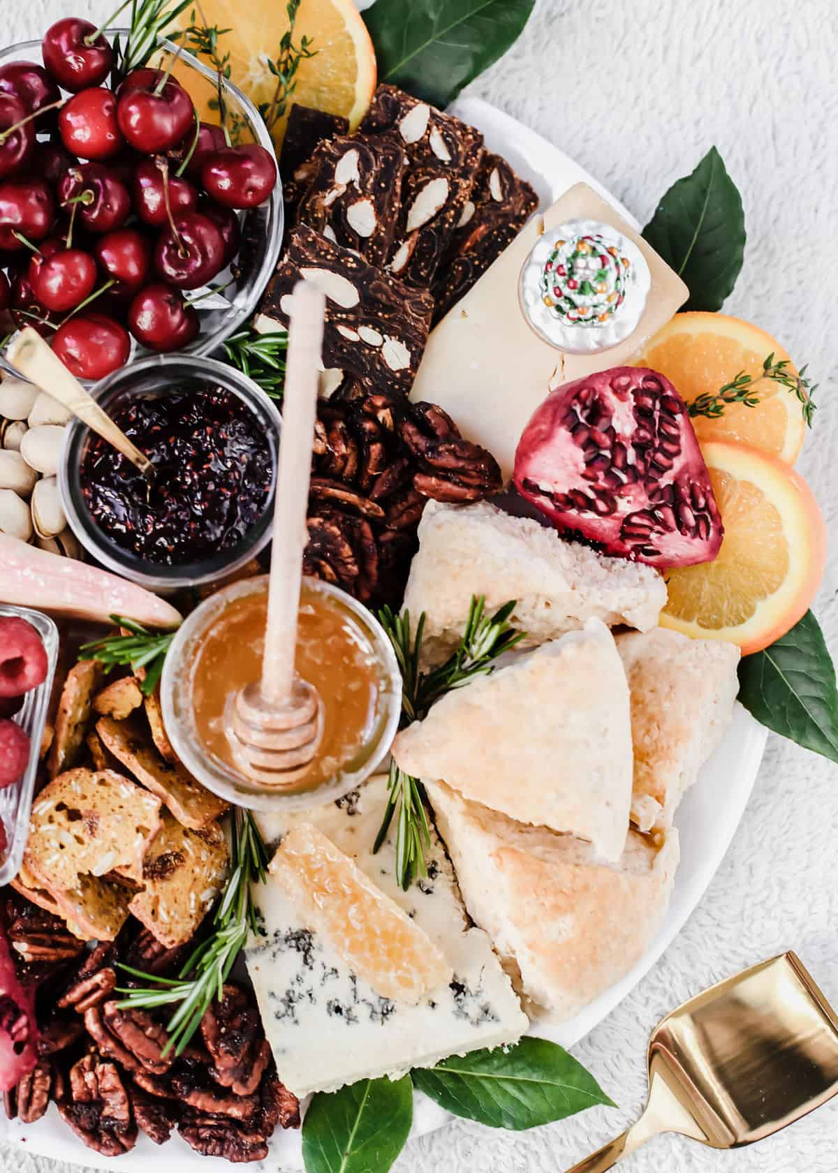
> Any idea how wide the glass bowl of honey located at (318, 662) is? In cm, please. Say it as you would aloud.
eight centimetres
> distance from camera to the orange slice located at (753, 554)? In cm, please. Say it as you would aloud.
fifty-six centimetres
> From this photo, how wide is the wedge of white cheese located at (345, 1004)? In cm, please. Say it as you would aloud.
eight centimetres
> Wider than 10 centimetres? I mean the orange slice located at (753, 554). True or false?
false
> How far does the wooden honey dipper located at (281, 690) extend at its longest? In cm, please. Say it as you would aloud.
fourteen centimetres
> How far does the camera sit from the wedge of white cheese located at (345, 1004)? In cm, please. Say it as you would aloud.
fifty-three centimetres
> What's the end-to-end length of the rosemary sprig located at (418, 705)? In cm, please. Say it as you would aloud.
ten centimetres
